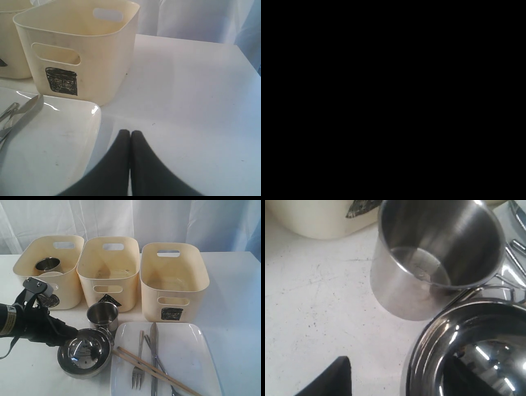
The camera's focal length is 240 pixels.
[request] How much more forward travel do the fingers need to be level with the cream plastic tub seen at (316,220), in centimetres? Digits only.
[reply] 9.5
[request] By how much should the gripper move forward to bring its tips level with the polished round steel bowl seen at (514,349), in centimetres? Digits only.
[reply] 3.9
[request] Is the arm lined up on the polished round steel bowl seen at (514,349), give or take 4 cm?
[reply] No
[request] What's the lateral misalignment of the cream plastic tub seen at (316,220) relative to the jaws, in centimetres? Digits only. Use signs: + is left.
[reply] 6.0
